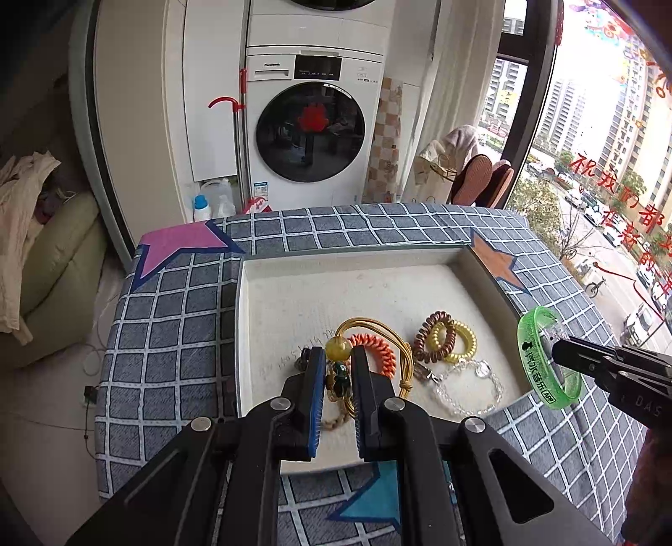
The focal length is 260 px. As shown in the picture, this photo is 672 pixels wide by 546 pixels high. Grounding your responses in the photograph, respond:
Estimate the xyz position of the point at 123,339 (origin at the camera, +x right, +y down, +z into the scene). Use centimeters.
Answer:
(-23.7, 5.7, 20.9)

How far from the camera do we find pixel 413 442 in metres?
0.062

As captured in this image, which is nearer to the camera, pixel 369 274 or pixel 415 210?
pixel 369 274

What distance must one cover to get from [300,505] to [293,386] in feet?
0.437

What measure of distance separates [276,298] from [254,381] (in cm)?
9.5

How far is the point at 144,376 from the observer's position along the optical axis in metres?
0.191

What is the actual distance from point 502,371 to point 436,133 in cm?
113.7

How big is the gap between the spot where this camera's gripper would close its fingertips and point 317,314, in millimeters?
133

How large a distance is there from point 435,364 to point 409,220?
0.851ft

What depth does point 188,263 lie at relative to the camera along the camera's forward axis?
0.979ft

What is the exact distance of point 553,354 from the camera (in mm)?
136

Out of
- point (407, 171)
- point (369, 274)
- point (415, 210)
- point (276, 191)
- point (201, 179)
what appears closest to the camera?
point (369, 274)

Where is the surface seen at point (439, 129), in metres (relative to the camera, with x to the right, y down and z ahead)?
(0.464, -0.726, 0.968)

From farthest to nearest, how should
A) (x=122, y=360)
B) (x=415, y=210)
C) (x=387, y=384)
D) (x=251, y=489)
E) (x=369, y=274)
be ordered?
1. (x=415, y=210)
2. (x=369, y=274)
3. (x=122, y=360)
4. (x=387, y=384)
5. (x=251, y=489)

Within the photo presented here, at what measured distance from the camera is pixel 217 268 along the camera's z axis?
0.968 feet

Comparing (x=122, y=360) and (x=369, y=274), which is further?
(x=369, y=274)

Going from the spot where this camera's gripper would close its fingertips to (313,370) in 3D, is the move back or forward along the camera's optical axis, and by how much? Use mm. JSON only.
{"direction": "back", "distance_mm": 29}

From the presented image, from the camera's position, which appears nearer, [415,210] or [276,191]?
[415,210]

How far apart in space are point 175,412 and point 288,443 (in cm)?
18.0

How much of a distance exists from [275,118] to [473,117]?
85.6cm

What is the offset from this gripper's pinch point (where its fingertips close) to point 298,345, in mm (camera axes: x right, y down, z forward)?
(-37, 19, 105)

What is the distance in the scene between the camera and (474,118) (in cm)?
83.8

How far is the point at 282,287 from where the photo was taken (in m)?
0.281

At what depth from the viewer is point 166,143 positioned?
23.71 inches

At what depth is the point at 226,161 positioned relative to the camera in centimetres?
100.6

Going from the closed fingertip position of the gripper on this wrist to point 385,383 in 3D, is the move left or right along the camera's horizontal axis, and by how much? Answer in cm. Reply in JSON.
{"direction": "right", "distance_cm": 1.8}

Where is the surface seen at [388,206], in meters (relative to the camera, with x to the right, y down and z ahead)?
(0.087, -0.143, 0.435)
